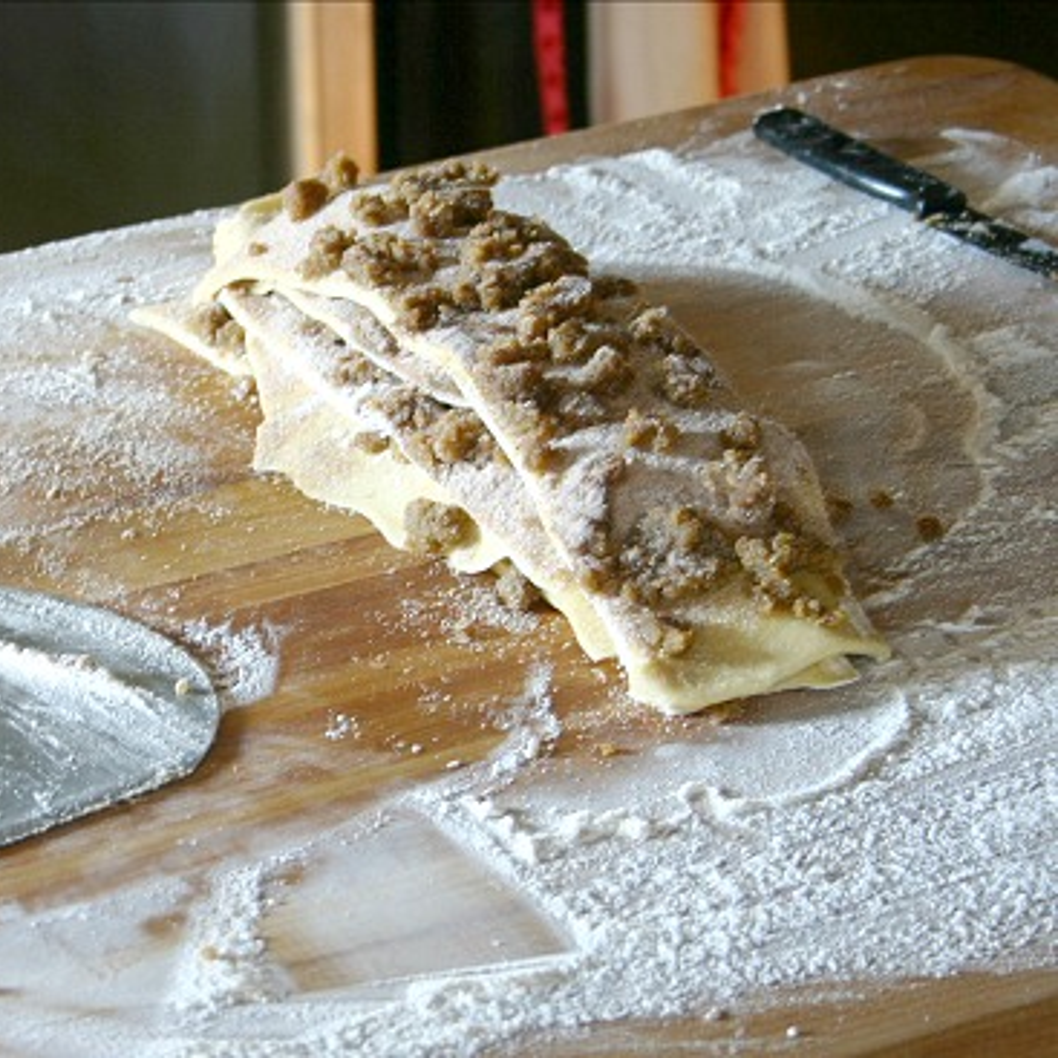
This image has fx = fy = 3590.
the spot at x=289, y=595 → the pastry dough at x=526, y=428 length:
0.1 m
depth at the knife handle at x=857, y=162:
1.6 m
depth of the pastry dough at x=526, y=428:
1.3 m
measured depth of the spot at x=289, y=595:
1.3 m
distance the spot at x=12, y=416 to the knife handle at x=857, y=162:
0.4 m
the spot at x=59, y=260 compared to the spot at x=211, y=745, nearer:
the spot at x=211, y=745
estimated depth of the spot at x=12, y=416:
1.4 m
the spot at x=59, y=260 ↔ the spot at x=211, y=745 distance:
0.4 m
